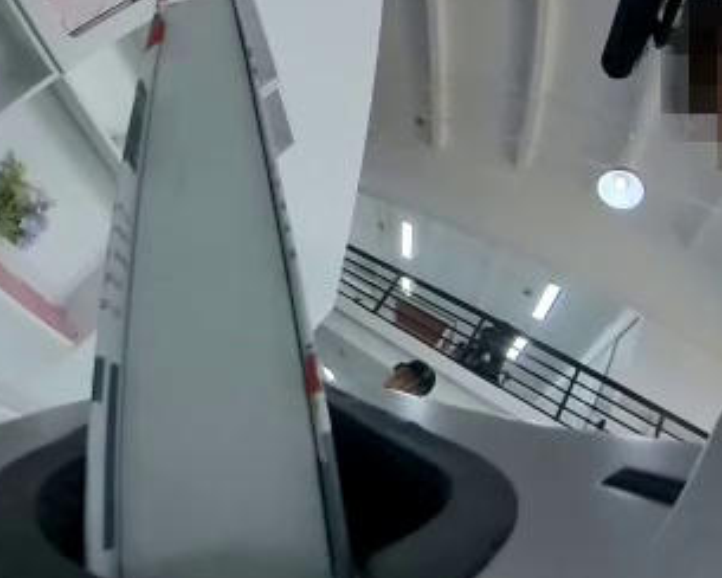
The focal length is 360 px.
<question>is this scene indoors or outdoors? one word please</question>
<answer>indoors</answer>
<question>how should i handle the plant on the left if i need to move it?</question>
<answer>move it gently and avoid squashing its leaves.</answer>
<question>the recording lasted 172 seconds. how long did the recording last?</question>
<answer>it lasted 172 seconds.</answer>
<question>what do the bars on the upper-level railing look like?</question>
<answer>they're thin, dark bars running in parallel lines with a few posts crossing them.</answer>
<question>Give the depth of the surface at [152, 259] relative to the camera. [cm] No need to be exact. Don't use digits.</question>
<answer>seven centimetres</answer>
